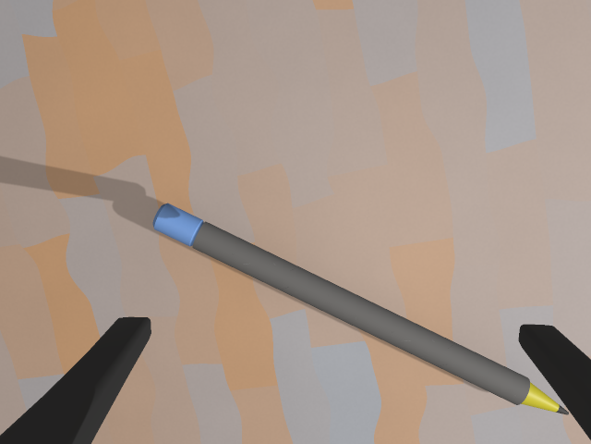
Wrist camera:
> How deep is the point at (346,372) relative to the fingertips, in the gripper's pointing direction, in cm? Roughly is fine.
5 centimetres
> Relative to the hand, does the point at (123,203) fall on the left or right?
left
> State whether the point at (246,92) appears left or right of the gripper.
left
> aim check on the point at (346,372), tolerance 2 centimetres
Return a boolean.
false
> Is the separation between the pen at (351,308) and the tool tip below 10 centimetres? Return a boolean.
true
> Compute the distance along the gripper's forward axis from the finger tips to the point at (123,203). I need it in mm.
62 millimetres
